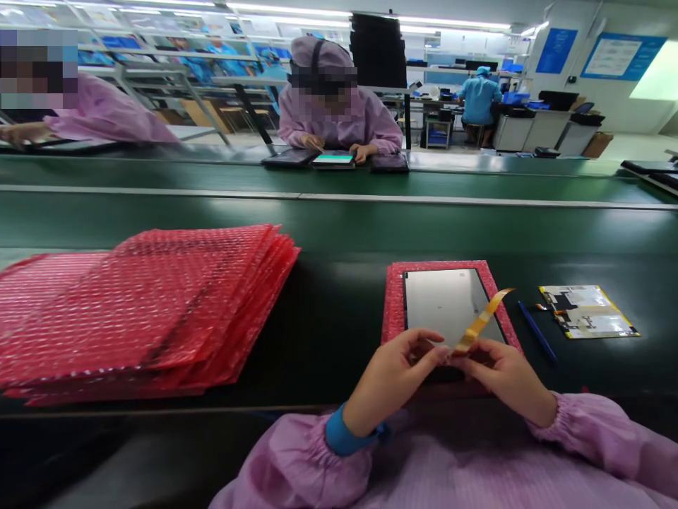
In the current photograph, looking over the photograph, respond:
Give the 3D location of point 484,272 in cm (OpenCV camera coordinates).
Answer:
(27.5, 4.8, 37.7)

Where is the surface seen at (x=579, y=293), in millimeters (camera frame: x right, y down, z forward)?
(437, 101, 289)

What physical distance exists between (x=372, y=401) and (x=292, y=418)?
117mm

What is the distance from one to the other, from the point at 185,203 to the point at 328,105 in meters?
0.885

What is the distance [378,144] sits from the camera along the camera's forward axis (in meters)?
1.074

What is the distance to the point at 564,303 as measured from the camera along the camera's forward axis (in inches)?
11.16

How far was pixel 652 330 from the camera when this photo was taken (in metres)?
0.560

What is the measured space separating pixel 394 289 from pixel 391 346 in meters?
0.168

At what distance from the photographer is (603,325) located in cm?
23.8

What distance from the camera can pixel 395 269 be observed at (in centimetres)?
44.6

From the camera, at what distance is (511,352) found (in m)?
0.208

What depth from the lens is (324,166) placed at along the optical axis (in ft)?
3.184

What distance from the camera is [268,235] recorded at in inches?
18.19

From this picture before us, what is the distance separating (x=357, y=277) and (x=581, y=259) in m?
1.187

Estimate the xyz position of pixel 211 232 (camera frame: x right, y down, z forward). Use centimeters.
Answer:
(-18.8, -4.7, 48.4)

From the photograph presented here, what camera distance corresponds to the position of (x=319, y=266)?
135.2 centimetres

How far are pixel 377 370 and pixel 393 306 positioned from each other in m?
0.157

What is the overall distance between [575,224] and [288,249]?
43.36 inches
